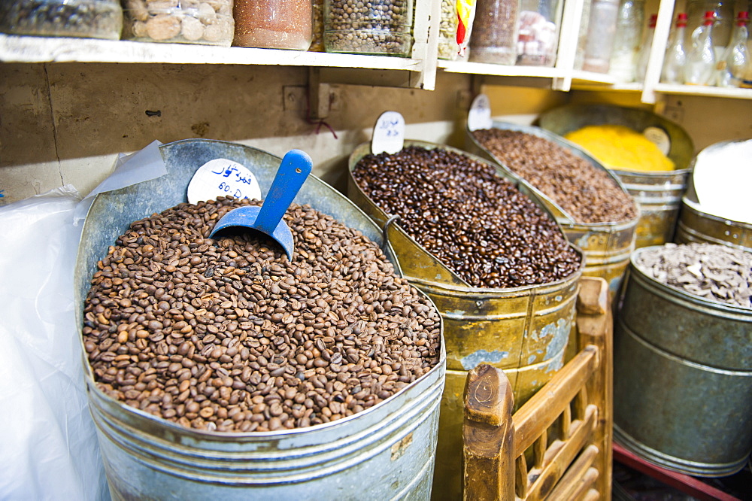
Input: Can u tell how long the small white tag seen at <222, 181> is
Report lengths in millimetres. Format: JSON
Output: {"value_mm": 101}
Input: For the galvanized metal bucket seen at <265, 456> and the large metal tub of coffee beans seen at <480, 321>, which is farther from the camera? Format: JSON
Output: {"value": "large metal tub of coffee beans"}
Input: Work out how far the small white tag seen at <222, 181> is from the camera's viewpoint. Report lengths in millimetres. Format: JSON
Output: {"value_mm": 910}
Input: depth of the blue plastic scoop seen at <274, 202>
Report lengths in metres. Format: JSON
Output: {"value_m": 0.784}
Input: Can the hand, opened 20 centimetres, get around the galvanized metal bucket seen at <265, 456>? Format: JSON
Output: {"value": false}
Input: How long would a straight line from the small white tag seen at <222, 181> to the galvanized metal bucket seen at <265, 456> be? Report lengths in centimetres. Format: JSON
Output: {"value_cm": 46.1}
